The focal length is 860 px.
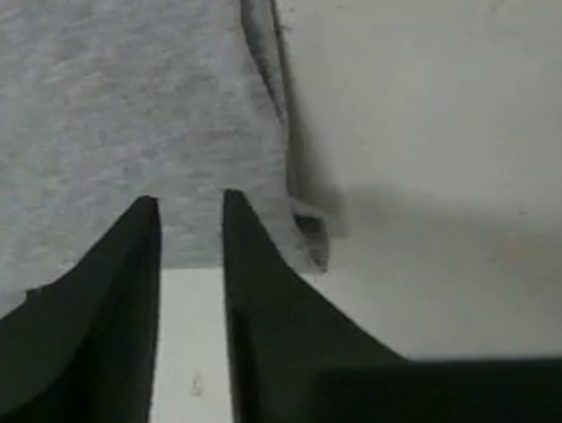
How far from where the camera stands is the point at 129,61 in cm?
22.5

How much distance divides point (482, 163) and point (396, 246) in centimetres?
2.9

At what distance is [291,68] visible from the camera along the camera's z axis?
0.621 ft

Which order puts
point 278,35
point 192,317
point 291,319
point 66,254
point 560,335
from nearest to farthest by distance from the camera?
point 291,319 → point 560,335 → point 278,35 → point 192,317 → point 66,254

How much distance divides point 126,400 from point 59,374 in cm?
2.5

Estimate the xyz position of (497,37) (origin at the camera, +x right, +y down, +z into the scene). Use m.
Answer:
(0.039, -0.032, 0.155)

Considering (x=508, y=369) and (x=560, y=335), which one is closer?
(x=508, y=369)

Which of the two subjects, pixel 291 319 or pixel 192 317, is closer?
pixel 291 319

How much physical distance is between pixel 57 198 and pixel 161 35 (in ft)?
0.26

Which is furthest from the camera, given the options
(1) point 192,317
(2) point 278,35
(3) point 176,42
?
(1) point 192,317

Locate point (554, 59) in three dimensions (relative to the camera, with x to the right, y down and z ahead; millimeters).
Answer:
(47, -27, 150)

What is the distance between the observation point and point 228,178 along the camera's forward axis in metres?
0.21

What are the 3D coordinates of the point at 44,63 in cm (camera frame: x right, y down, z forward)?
(-7.1, -4.4, 25.0)

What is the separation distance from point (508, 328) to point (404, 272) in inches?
0.95

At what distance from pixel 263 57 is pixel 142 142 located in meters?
0.05

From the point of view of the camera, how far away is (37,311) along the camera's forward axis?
3.74 inches

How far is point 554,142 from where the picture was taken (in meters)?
0.15

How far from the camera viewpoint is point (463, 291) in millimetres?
178

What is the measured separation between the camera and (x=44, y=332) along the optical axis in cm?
8.8

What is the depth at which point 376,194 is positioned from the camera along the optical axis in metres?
0.18

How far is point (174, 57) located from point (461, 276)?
0.09 metres

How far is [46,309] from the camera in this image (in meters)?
0.10

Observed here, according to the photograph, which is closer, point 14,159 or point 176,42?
point 176,42
